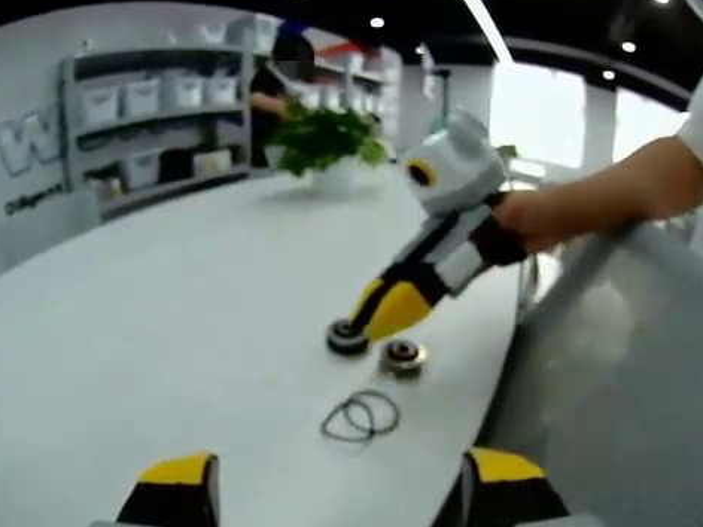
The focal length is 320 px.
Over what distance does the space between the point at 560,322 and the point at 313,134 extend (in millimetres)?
772

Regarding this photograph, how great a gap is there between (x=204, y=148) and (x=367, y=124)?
2287 millimetres

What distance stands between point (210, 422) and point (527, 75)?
558.9 centimetres

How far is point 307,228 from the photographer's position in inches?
26.05

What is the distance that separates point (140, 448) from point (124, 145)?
265.7 cm

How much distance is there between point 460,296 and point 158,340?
0.378 metres

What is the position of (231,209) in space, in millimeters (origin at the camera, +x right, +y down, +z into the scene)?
(-342, -165, 865)

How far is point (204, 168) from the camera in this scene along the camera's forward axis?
228.2cm

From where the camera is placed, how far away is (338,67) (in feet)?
10.009

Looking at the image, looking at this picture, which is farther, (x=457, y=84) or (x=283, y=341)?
(x=457, y=84)

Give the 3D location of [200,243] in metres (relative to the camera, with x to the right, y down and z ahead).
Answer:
(-0.307, -0.049, 0.598)

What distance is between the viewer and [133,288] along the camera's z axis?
1.375ft

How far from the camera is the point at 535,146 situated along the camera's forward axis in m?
4.069

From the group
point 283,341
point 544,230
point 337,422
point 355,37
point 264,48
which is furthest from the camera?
point 355,37

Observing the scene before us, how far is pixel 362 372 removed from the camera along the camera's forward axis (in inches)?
10.68

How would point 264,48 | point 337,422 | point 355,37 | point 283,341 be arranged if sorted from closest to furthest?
point 337,422, point 283,341, point 264,48, point 355,37

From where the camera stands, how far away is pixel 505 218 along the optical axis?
23.7 centimetres

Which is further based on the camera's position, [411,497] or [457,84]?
[457,84]

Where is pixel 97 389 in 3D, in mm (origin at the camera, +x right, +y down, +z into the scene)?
(-253, 115, 221)

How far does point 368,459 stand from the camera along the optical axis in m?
0.188

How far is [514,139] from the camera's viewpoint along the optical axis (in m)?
4.228

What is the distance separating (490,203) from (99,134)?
2414mm

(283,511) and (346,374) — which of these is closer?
(283,511)
